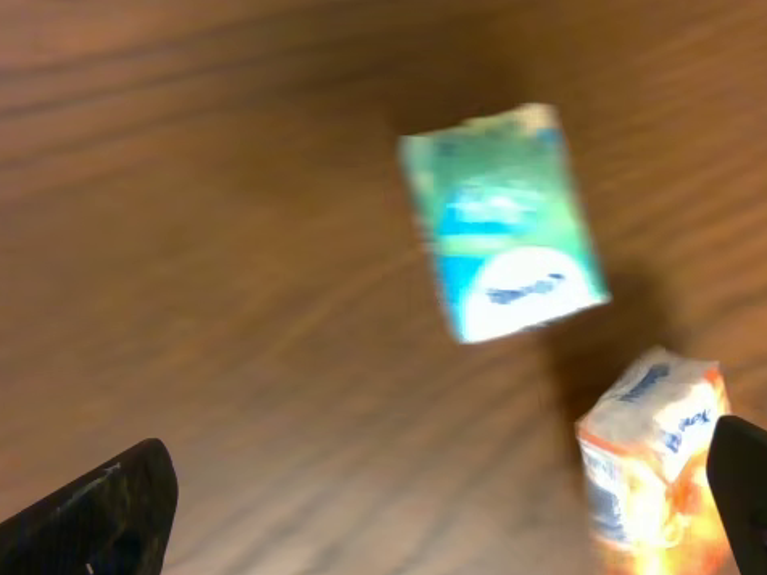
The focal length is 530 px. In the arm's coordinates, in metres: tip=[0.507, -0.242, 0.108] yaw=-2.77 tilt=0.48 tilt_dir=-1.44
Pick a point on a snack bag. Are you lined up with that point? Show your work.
Snack bag: pixel (646, 429)
Spot straight below the gripper: (394, 384)
Offset right in the picture: about 0.084 m
Offset up in the picture: about -0.011 m
Picture right, in the arm's axes = (cos(yaw), sin(yaw)) = (cos(-2.77), sin(-2.77)) = (-0.932, -0.363)
Picture up, in the arm's axes = (-sin(yaw), cos(yaw)) = (0.363, -0.932)
Move = offset right * picture right + offset up * picture up = 0.084 * (-0.932, -0.363) + (-0.011) * (0.363, -0.932) = (-0.082, -0.020) m
New position = tip + move = (0.507, -0.242) + (-0.082, -0.020) = (0.425, -0.262) m
Distance to move = sqrt((-0.082)^2 + (-0.020)^2) = 0.084 m
Lined up (within 0.02 m)? 0.084 >= 0.02, so no
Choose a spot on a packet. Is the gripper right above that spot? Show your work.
Packet: pixel (485, 166)
Spot straight below the gripper: (394, 384)
Offset right in the picture: about 0.029 m
Offset up in the picture: about 0.078 m
Picture right, in the arm's axes = (cos(yaw), sin(yaw)) = (cos(-2.77), sin(-2.77)) = (-0.932, -0.363)
Picture up, in the arm's axes = (-sin(yaw), cos(yaw)) = (0.363, -0.932)
Move = offset right * picture right + offset up * picture up = 0.029 * (-0.932, -0.363) + 0.078 * (0.363, -0.932) = (0.001, -0.083) m
New position = tip + move = (0.507, -0.242) + (0.001, -0.083) = (0.508, -0.325) m
Distance to move = sqrt(0.001^2 + (-0.083)^2) = 0.083 m
Lined up (within 0.02 m)? 0.083 >= 0.02, so no
